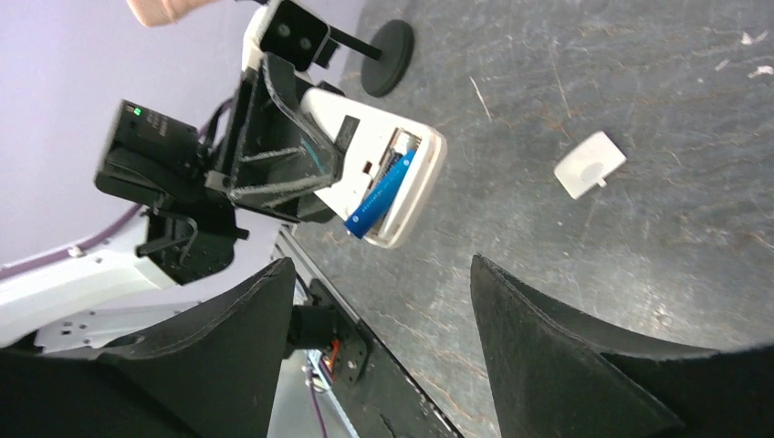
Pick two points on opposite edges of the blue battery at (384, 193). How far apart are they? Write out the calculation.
Real size ≈ 3.6 cm
Endpoints: (352, 232), (409, 166)
Size in pixels = √((409 − 352)² + (232 − 166)²) = 87 px
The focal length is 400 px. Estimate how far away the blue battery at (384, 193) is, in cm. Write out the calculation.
Distance = focal length × real size ÷ size in pixels = 400 × 3.6 ÷ 87 = 16.6 cm
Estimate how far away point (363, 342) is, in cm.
50.9
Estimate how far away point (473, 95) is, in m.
0.44
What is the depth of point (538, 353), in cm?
8.4
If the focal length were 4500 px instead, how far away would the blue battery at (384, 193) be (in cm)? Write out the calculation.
Distance = focal length × real size ÷ size in pixels = 4500 × 3.6 ÷ 87 = 186.2 cm
